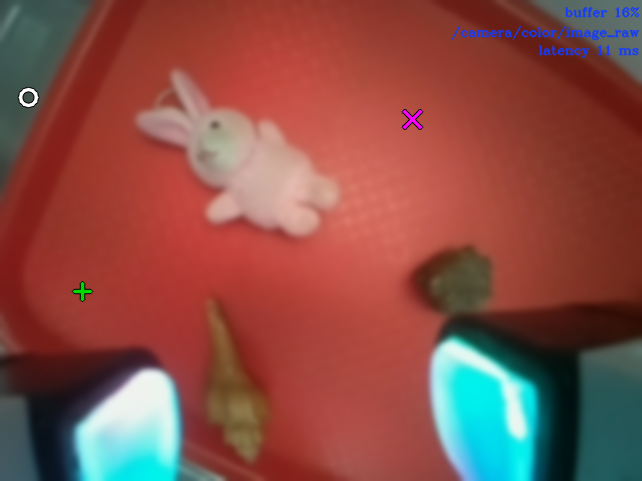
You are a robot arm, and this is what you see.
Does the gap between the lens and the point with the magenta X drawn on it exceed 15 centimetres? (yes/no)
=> Yes.
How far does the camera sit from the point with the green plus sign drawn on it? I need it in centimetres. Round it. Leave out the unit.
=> 19
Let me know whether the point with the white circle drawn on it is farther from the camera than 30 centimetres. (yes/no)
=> No.
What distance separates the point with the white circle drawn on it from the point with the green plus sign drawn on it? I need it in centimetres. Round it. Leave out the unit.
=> 12
